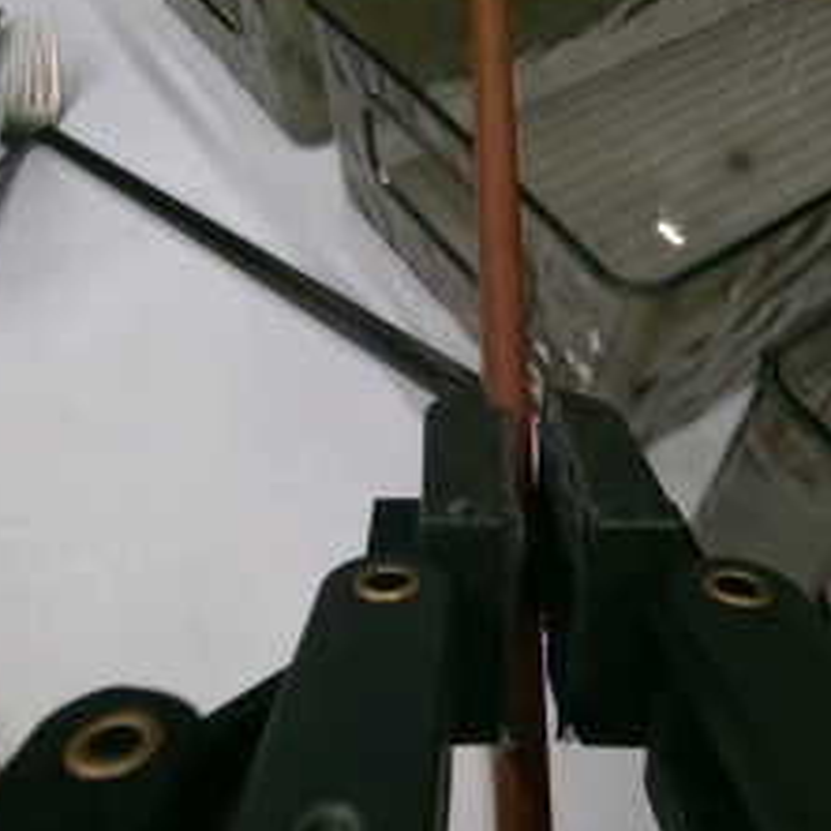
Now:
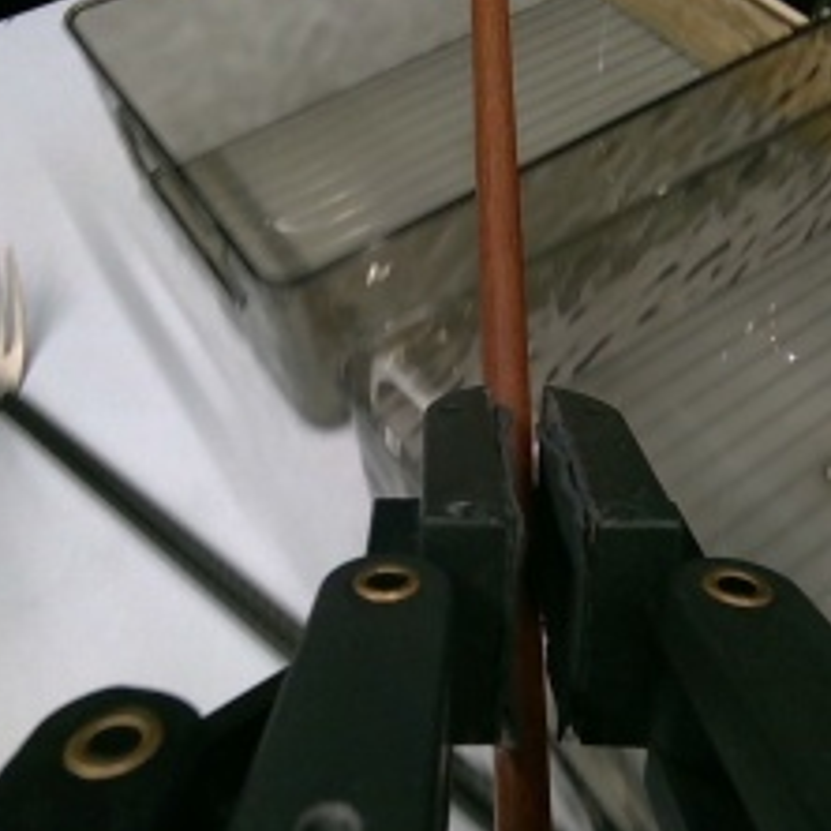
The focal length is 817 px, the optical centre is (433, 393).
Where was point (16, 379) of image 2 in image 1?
[54, 119]
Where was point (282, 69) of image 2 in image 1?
out of view
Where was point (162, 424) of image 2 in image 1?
[174, 147]
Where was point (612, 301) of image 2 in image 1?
[545, 20]
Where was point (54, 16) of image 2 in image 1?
out of view
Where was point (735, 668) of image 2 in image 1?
on the gripper
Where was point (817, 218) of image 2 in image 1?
out of view
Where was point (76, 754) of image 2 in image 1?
on the gripper
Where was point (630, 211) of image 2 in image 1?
out of view
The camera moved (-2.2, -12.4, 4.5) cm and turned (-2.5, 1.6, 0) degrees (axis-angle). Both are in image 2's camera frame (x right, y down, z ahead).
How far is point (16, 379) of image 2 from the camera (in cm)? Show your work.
Match in image 1: (54, 119)
Lens distortion: small
Without the rotation = (54, 119) rotated by (2.5, -1.6, 0) degrees = (20, 75)
Disparity in y = 75 - 379 = -304 px
Pixels from centre = 75 - 393 = -318 px
Depth = (focal length × move down - pixels from centre × move ahead) / disparity = (817 × (-12.4) - (-318) × 4.5) / (-304) = (-10130.8 - (-1431)) / (-304) = -8699.8 / (-304) = 28.6 cm
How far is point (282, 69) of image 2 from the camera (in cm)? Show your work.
Match in image 1: out of view, so can't triangulate
Depth by eye ≈ 34.1 cm
